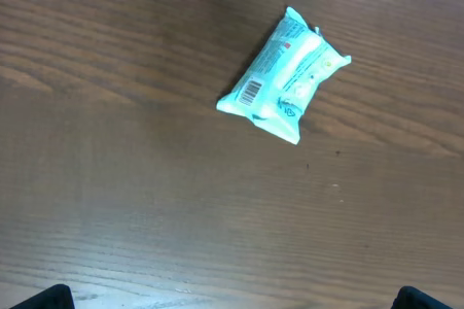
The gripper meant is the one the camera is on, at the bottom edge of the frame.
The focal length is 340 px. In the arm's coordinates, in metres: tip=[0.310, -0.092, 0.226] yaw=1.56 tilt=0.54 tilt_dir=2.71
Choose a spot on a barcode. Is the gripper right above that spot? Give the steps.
Barcode: pixel (254, 86)
Spot straight below the gripper: (172, 227)
Gap right in the image ≈ 0.071 m
Gap up in the image ≈ 0.132 m
Image right, in the arm's axes = (cos(yaw), sin(yaw)) = (cos(1.56), sin(1.56)) = (0.011, 1.000)
Image up, in the arm's axes = (-sin(yaw), cos(yaw)) = (-1.000, 0.011)
Move = gap right × image right + gap up × image up = 0.071 × (0.011, 1.000) + 0.132 × (-1.000, 0.011) = (-0.131, 0.072) m
Target = tip + move = (0.310, -0.092) + (-0.131, 0.072) = (0.179, -0.020) m
Length of the move = √((-0.131)² + 0.072²) = 0.149 m
Lined up (within 0.02 m)? 0.149 ≥ 0.02, so no
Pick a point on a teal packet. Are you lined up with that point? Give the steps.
Teal packet: pixel (297, 61)
Spot straight below the gripper: (172, 227)
Gap right in the image ≈ 0.113 m
Gap up in the image ≈ 0.159 m
Image right, in the arm's axes = (cos(yaw), sin(yaw)) = (cos(1.56), sin(1.56)) = (0.011, 1.000)
Image up, in the arm's axes = (-sin(yaw), cos(yaw)) = (-1.000, 0.011)
Move = gap right × image right + gap up × image up = 0.113 × (0.011, 1.000) + 0.159 × (-1.000, 0.011) = (-0.158, 0.115) m
Target = tip + move = (0.310, -0.092) + (-0.158, 0.115) = (0.152, 0.023) m
Length of the move = √((-0.158)² + 0.115²) = 0.195 m
Lined up (within 0.02 m)? 0.195 ≥ 0.02, so no
